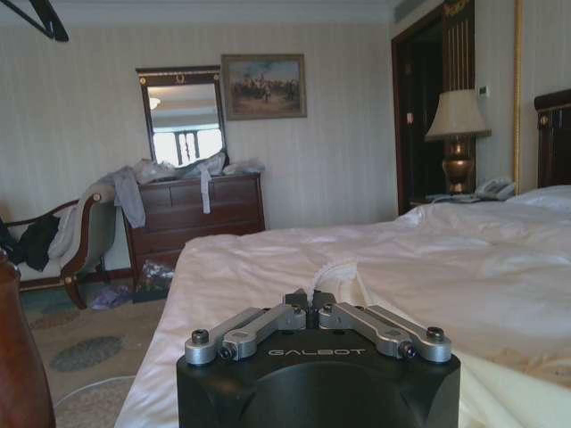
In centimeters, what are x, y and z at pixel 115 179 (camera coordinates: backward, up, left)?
(-280.0, 31.4, 137.6)

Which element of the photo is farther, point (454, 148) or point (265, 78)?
point (265, 78)

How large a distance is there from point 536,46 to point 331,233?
1793mm

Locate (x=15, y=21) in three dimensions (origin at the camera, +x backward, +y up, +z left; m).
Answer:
(-2.917, 1.647, 2.271)

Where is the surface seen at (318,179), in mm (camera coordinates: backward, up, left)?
(-3671, 408, -328)

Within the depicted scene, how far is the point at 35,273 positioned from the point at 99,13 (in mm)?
2256

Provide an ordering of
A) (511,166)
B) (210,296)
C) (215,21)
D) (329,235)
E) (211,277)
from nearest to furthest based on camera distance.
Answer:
1. (210,296)
2. (211,277)
3. (329,235)
4. (511,166)
5. (215,21)

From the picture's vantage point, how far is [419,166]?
3.669 m

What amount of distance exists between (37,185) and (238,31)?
2.320 meters

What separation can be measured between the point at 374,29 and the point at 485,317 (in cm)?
367.4

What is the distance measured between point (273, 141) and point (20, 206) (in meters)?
2.375

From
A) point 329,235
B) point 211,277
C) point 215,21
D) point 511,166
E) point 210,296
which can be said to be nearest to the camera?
point 210,296

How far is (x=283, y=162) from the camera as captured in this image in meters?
3.565

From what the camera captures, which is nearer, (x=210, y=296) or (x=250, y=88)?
(x=210, y=296)

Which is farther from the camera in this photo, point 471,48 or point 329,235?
point 471,48

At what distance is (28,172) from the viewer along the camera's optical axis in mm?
3078

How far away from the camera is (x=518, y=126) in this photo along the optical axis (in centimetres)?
226.2

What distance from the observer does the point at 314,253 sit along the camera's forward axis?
47.98 inches

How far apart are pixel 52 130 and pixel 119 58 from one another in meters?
0.877

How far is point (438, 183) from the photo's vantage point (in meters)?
3.638

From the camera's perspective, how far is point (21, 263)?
98.96 inches

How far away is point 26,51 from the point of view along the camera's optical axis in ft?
9.697

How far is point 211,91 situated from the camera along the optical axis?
329.1 cm
